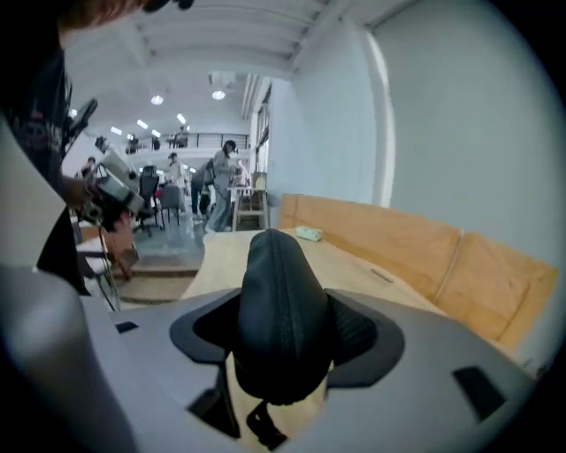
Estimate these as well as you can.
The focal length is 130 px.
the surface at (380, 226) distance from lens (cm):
53.3
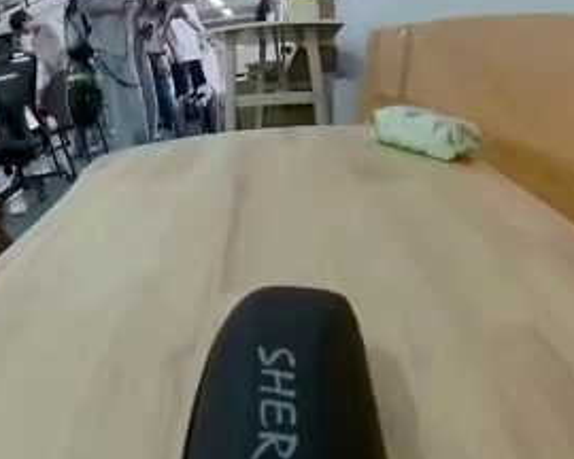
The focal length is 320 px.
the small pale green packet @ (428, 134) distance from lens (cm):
49.5
